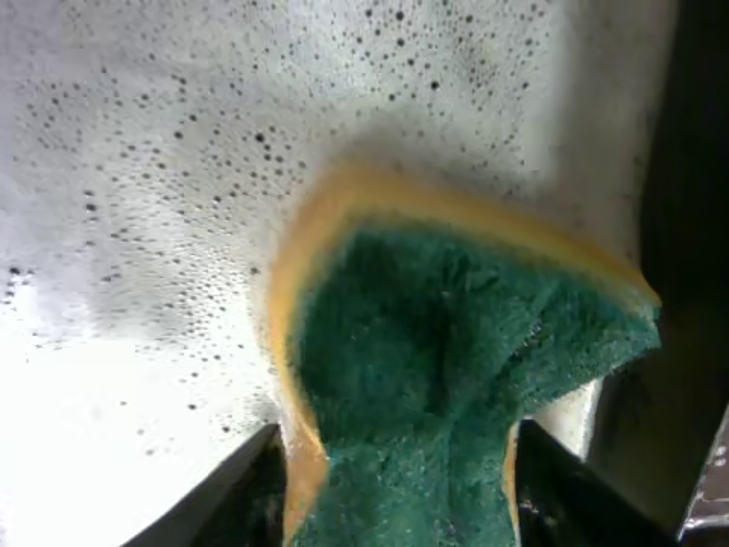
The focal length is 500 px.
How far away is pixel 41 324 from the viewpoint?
0.109m

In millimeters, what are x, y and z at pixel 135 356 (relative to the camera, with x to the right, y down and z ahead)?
(-51, 19, 114)

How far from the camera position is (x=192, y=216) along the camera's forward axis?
100mm

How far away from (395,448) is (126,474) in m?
0.079

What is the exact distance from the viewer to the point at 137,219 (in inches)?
3.94

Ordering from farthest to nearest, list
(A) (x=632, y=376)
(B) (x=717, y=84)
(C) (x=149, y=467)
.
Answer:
(C) (x=149, y=467), (A) (x=632, y=376), (B) (x=717, y=84)

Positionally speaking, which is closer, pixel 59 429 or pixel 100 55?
pixel 100 55

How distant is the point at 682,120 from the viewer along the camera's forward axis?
8.7 cm

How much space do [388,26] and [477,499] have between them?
3.63 inches

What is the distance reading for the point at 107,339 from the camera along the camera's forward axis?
0.112 m

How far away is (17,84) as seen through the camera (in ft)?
0.290

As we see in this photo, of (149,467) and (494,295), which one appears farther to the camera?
(149,467)

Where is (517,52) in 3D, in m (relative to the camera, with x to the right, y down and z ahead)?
(0.028, -0.041, 0.088)

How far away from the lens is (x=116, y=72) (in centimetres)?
8.8

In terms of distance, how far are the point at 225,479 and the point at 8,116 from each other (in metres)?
0.073

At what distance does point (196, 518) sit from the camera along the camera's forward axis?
0.063m

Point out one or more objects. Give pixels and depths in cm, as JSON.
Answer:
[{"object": "sponge", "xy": [448, 350], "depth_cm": 8.8}]

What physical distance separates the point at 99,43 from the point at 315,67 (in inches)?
1.41
